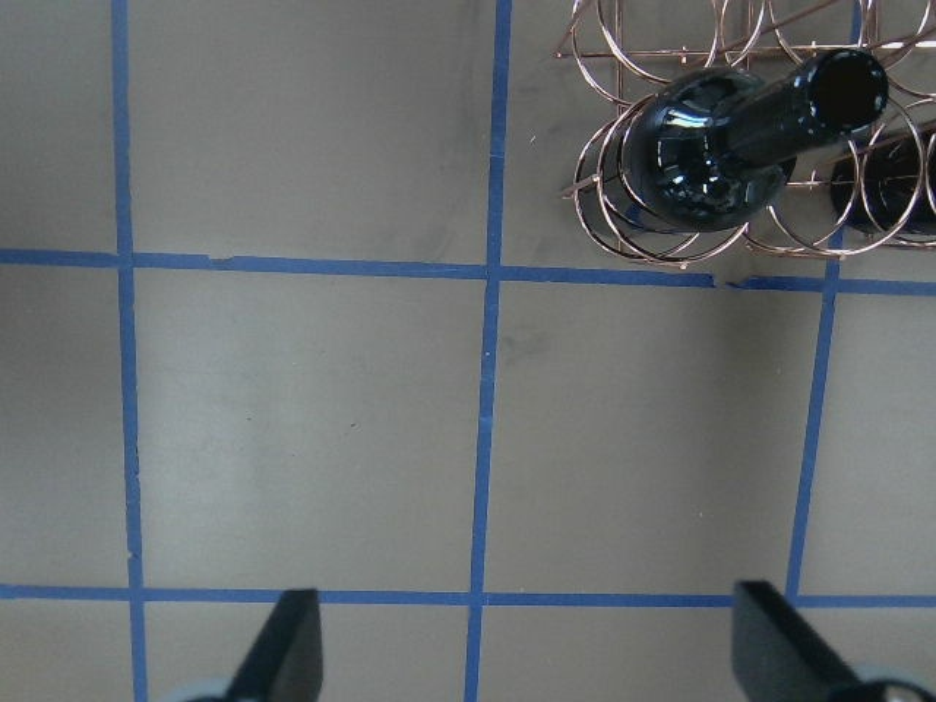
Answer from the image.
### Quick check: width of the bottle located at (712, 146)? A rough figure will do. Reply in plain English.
I'd put it at 6cm.

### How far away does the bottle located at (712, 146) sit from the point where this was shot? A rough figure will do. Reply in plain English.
27cm from the camera.

